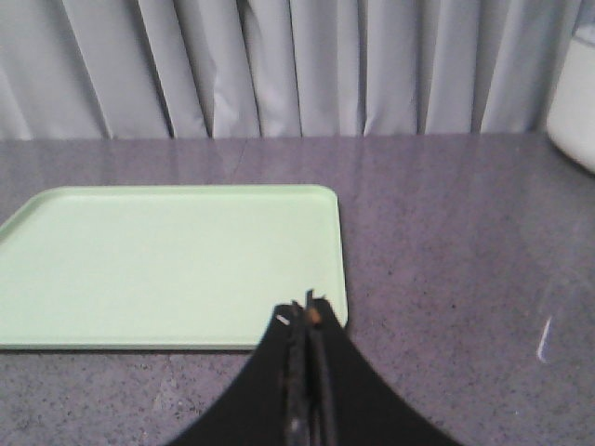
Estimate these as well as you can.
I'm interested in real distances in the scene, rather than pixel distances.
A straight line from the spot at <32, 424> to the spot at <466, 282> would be 36.5 cm long.
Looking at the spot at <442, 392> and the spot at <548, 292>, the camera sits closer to the spot at <442, 392>.
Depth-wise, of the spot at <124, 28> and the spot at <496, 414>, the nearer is the spot at <496, 414>.
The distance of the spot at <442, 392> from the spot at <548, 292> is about 15.9 cm.
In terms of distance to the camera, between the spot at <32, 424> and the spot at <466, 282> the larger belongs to the spot at <466, 282>.
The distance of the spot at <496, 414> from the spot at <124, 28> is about 67.1 cm.
